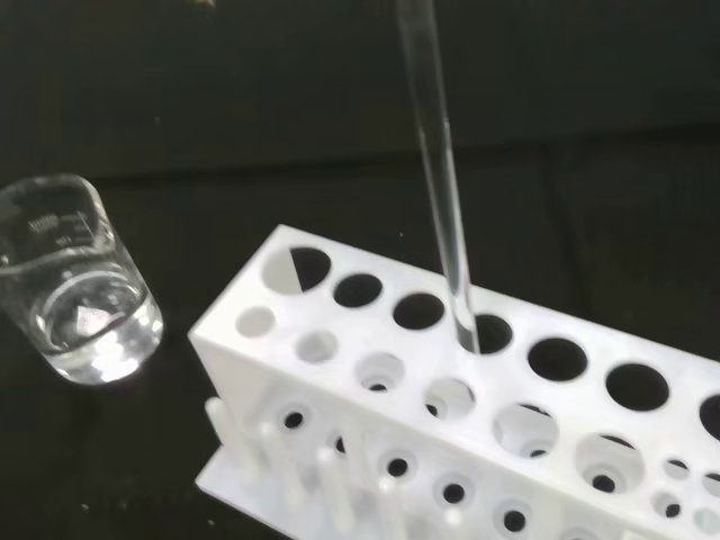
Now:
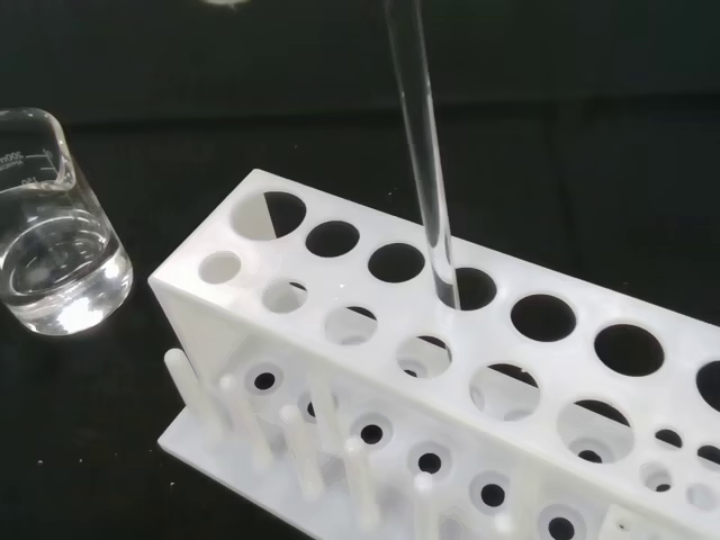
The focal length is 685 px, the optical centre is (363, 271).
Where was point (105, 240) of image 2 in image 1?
[137, 291]
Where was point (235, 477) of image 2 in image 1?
[272, 514]
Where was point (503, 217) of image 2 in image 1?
[509, 254]
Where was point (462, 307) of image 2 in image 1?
[482, 351]
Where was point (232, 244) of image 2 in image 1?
[265, 299]
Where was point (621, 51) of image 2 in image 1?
[611, 88]
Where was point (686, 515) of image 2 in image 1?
[695, 539]
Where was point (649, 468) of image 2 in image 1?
[659, 494]
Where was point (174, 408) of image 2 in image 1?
[209, 446]
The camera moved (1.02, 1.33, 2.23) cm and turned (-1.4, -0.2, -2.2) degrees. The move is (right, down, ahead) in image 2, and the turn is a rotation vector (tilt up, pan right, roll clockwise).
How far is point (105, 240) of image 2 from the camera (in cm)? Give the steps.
Same point in image 1: (137, 291)
Lens distortion: small
Without the rotation = (137, 291) rotated by (1.4, 0.2, 2.2) degrees = (139, 266)
Shift in x = 139 − 105 = 34 px
Pixels from centre = 139 − 363 = -224 px
Depth = (focal length × move right − pixels from centre × move ahead) / shift = (685 × 1.02 − (-224) × 2.23) / 34 = (698.7 − (-499.52)) / 34 = 1198.22 / 34 = 35.2 cm
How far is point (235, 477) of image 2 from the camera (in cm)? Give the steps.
Same point in image 1: (272, 514)
Lens distortion: small
Without the rotation = (272, 514) rotated by (1.4, 0.2, 2.2) degrees = (266, 492)
Shift in x = 266 − 235 = 31 px
Pixels from centre = 266 − 363 = -97 px
Depth = (focal length × move right − pixels from centre × move ahead) / shift = (685 × 1.02 − (-97) × 2.23) / 31 = (698.7 − (-216.31)) / 31 = 915.01 / 31 = 29.5 cm
